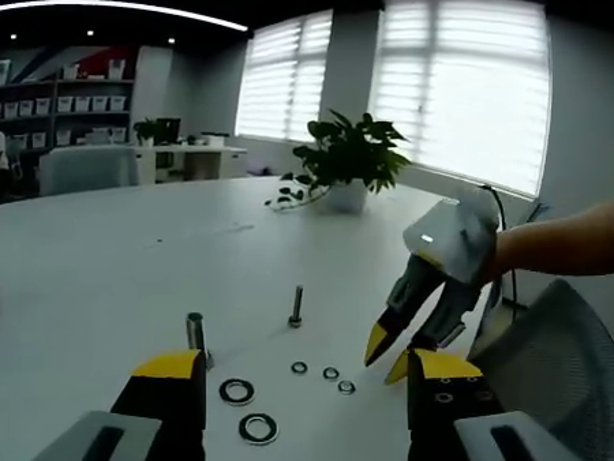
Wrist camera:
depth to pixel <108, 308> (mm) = 321
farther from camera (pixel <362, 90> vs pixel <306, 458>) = pixel <362, 90>
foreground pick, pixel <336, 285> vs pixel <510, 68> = pixel <336, 285>
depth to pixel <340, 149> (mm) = 1007
